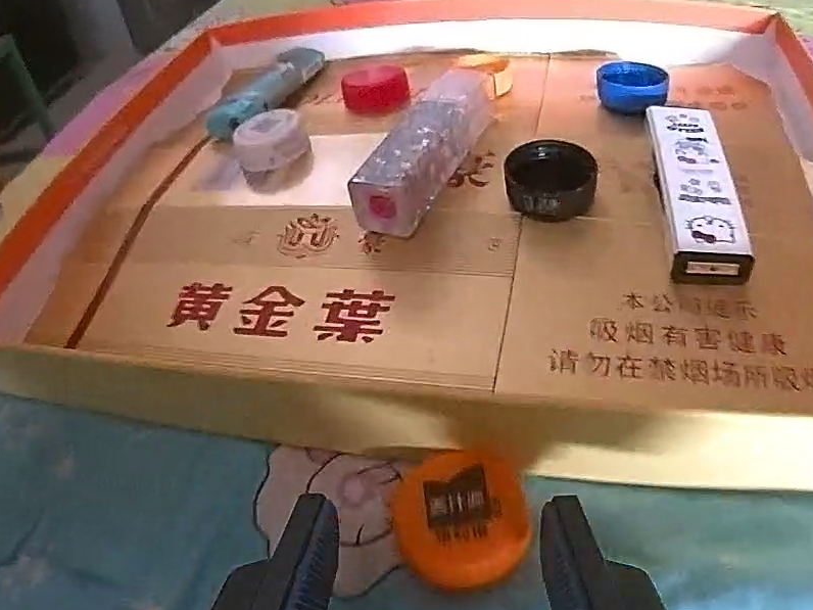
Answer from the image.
In this photo, with respect to the black cap at column 552, row 178, does the teal lighter at column 265, row 89 appear left or right?
left
The white patterned lighter at column 701, row 189 remains still. In the picture, must the orange bottle cap at column 458, row 518 travel down or up to get to it?
up
Which direction in the image, down or up, should the blue cap at column 632, row 87 be moved toward the white patterned lighter at column 701, row 189?
down
